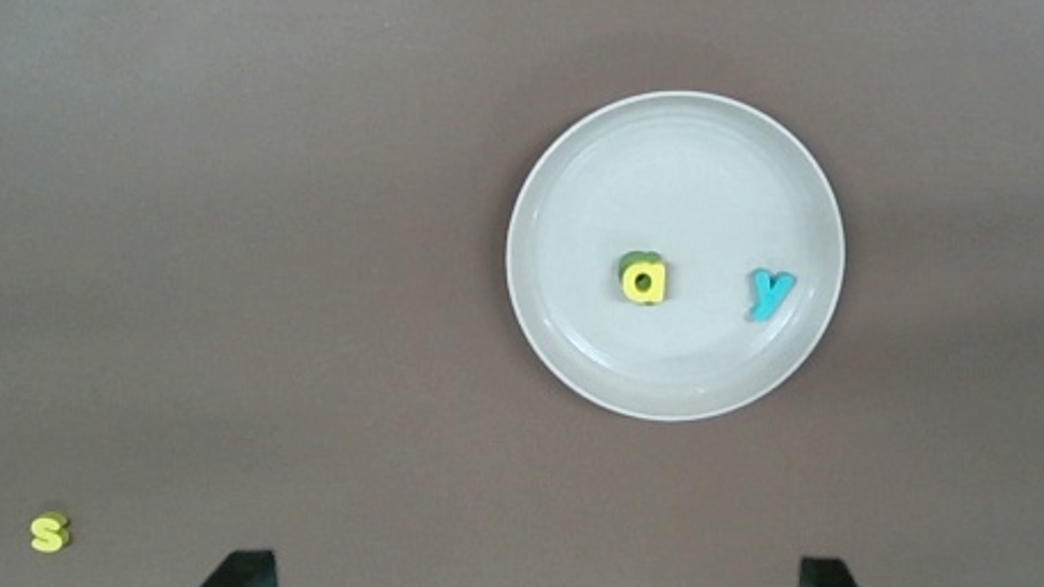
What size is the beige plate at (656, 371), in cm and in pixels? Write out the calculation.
Physical size ~ 19.9 cm
Opposite edges: (506, 256), (844, 256)
Apparent size = 844 - 506 = 338 px
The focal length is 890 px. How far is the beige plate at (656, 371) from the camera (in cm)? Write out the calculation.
Distance = focal length * physical size / apparent size = 890 * 19.9 / 338 = 52.4 cm
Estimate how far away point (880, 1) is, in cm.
51.0
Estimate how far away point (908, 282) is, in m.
0.55
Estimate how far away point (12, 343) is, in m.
0.55
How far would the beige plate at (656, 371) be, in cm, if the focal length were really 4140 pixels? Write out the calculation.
Distance = focal length * physical size / apparent size = 4140 * 19.9 / 338 = 243.7 cm
